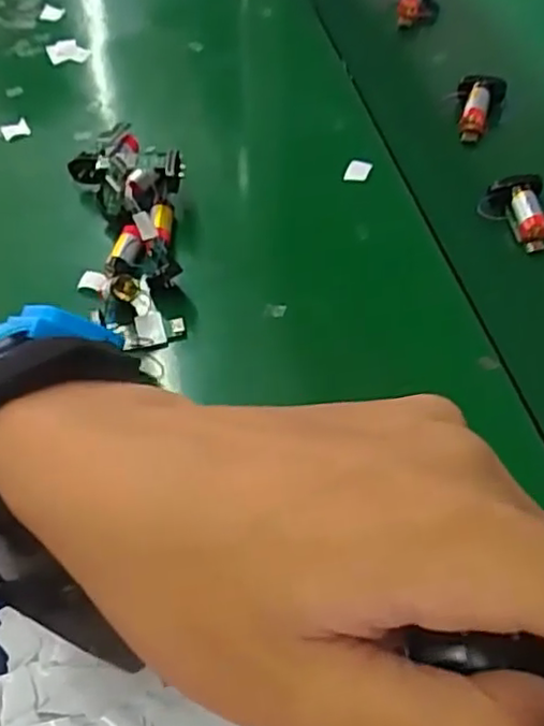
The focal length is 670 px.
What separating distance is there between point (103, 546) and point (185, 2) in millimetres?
609

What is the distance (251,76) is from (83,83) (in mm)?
136

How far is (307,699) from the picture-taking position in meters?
0.11

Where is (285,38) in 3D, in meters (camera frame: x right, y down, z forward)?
(0.012, -0.262, 0.575)

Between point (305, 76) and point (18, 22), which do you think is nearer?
point (305, 76)

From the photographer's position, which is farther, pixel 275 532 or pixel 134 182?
pixel 134 182

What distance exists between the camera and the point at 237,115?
54.0cm

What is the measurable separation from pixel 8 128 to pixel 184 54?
0.516 feet

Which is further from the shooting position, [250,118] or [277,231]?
[250,118]

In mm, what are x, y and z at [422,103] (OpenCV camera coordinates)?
(185, -315, 857)

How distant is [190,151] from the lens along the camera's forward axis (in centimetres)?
52.8

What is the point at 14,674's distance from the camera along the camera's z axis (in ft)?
0.92

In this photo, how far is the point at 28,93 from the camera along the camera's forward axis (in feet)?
1.83

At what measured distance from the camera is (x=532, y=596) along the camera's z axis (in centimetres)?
10.3

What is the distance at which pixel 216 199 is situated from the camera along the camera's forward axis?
497mm

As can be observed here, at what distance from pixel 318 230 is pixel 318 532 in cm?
36.2

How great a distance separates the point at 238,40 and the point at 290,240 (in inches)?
8.76

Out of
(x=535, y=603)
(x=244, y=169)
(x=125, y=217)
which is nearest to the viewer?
(x=535, y=603)

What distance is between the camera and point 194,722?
0.27m

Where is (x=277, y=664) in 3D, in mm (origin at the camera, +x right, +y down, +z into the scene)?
(1, 54, 116)

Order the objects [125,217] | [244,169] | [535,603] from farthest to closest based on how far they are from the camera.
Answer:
[244,169], [125,217], [535,603]

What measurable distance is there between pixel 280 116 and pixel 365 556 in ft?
1.52

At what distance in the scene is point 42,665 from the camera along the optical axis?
0.929 feet
